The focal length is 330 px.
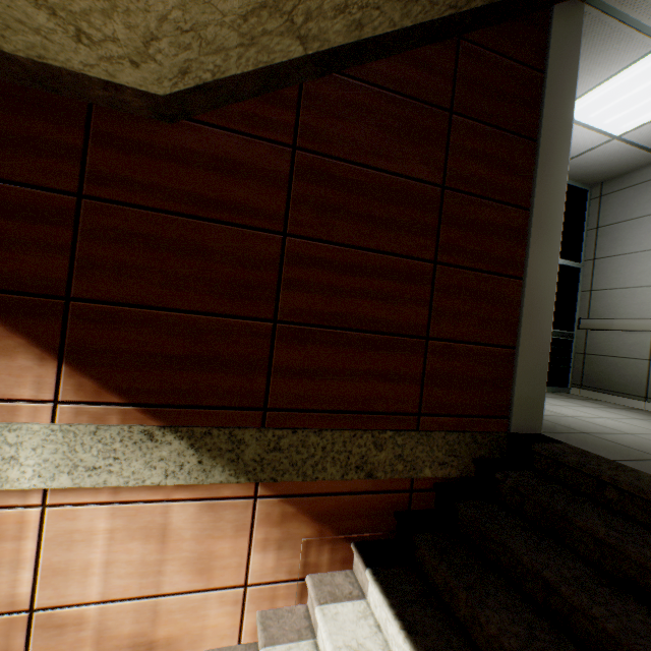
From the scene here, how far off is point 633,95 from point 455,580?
15.4ft

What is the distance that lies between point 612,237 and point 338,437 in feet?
17.7

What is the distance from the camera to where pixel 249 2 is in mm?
1224

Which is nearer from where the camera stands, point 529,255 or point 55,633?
point 55,633

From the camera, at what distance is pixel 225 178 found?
1764 mm

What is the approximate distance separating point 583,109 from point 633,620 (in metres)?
4.53

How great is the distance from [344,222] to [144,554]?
6.93 feet

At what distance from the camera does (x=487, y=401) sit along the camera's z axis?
90.0 inches

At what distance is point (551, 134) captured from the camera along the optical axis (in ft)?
7.74

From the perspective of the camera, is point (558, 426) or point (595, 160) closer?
point (558, 426)

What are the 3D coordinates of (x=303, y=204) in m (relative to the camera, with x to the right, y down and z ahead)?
(-0.13, -0.70, 1.89)

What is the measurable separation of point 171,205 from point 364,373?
56.3 inches

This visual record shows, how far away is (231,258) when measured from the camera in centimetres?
178

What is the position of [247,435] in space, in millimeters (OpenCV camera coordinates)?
(-429, 609, 1796)

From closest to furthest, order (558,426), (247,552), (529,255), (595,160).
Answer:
(247,552) → (529,255) → (558,426) → (595,160)

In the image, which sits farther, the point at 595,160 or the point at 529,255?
the point at 595,160

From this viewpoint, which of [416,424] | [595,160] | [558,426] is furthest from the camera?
[595,160]

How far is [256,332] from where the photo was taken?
5.99ft

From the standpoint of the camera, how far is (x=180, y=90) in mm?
1484

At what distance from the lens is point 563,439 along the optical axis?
7.46 ft

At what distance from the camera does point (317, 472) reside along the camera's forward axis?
191 cm

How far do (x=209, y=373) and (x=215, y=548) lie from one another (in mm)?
966

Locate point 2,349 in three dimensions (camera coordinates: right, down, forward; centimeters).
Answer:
(-149, 11, 150)
